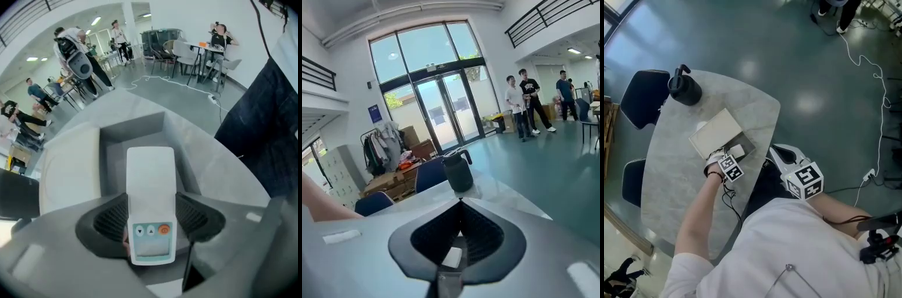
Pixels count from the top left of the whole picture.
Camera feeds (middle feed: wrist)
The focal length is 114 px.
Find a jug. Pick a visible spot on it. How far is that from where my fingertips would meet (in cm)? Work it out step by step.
Where the fingertips would meet: pixel (455, 195), depth ~ 10.7 cm
Jug: pixel (458, 171), depth ~ 53.4 cm
Ahead = object depth - fingertip depth = 53.4 - 10.7 = 42.7 cm
Right of the fingertips ~ -1.7 cm
Down from the fingertips ~ 8.9 cm
Total distance = sqrt(ahead**2 + right**2 + down**2) = sqrt(42.7**2 + (-1.7)**2 + 8.9**2) = 43.7 cm
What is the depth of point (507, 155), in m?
2.21
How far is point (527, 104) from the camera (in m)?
2.47
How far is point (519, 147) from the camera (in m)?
2.33
